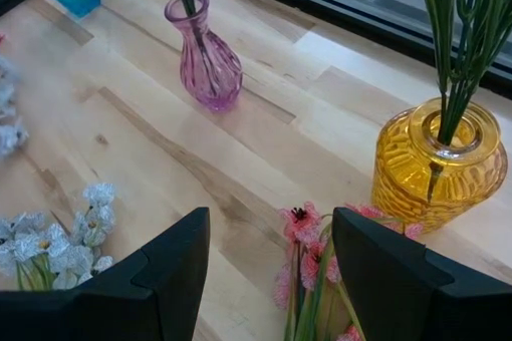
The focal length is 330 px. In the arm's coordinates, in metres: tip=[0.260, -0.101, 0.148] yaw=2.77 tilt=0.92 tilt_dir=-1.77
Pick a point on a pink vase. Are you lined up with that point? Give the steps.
Pink vase: pixel (211, 65)
Going straight down, the gripper lands at: (304, 290)
Error right in the image: about -0.065 m
Error up in the image: about 0.189 m
Image right, in the arm's axes = (cos(yaw), sin(yaw)) = (cos(2.77), sin(2.77)) = (-0.932, 0.363)
Image up, in the arm's axes = (-sin(yaw), cos(yaw)) = (-0.363, -0.932)
Move = error right * image right + error up * image up = -0.065 * (-0.932, 0.363) + 0.189 * (-0.363, -0.932) = (-0.008, -0.200) m
Target = tip + move = (0.260, -0.101) + (-0.008, -0.200) = (0.252, -0.301) m
Distance to move = sqrt((-0.008)^2 + (-0.200)^2) = 0.200 m
Lined up (within 0.02 m)? 0.200 >= 0.02, so no
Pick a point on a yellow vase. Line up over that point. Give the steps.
Yellow vase: pixel (436, 178)
Going straight down, the gripper lands at: (304, 290)
Error right in the image: about 0.081 m
Error up in the image: about 0.049 m
Image right, in the arm's axes = (cos(yaw), sin(yaw)) = (cos(2.77), sin(2.77)) = (-0.932, 0.363)
Image up, in the arm's axes = (-sin(yaw), cos(yaw)) = (-0.363, -0.932)
Move = error right * image right + error up * image up = 0.081 * (-0.932, 0.363) + 0.049 * (-0.363, -0.932) = (-0.093, -0.016) m
Target = tip + move = (0.260, -0.101) + (-0.093, -0.016) = (0.167, -0.117) m
Distance to move = sqrt((-0.093)^2 + (-0.016)^2) = 0.094 m
Lined up before moving (within 0.02 m)? 0.094 >= 0.02, so no
